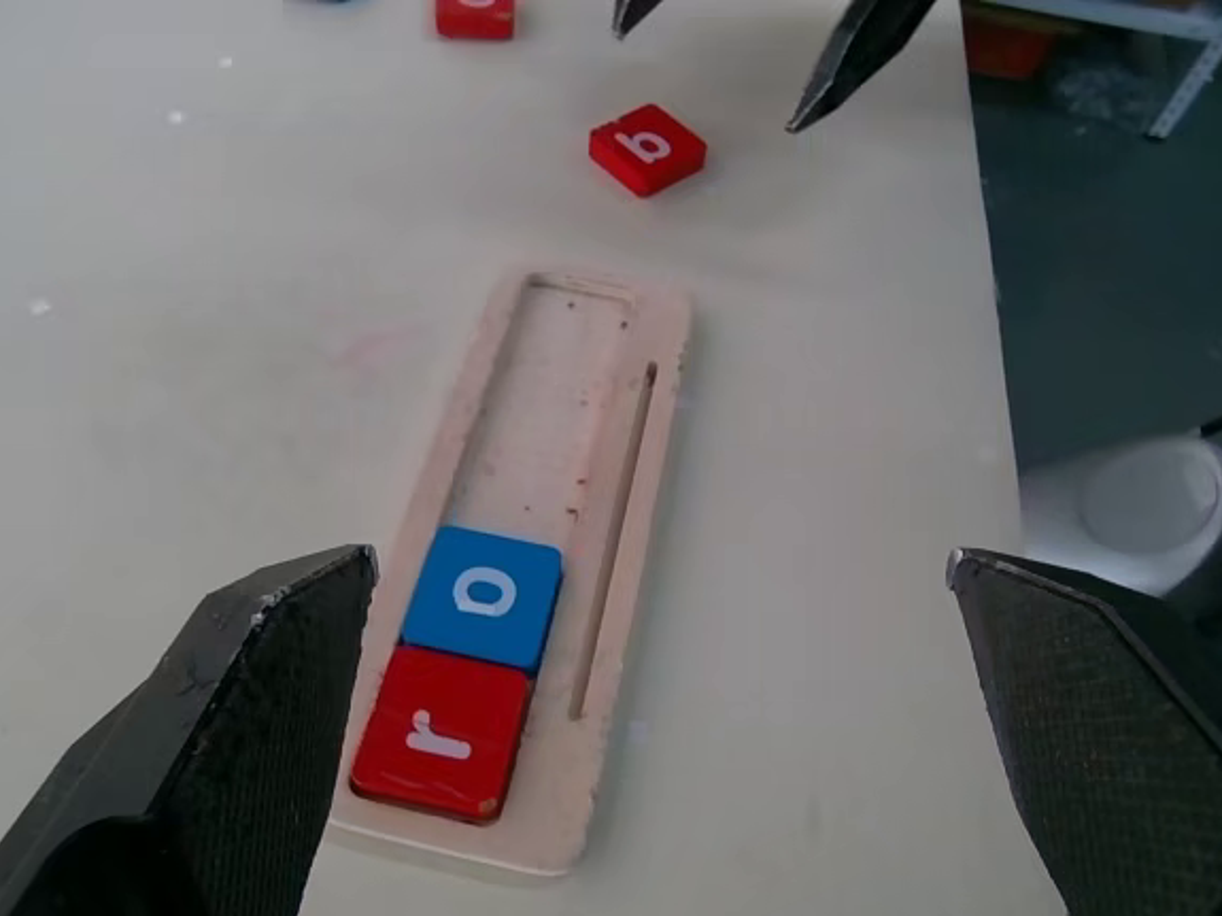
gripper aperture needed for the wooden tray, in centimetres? 5.7 centimetres
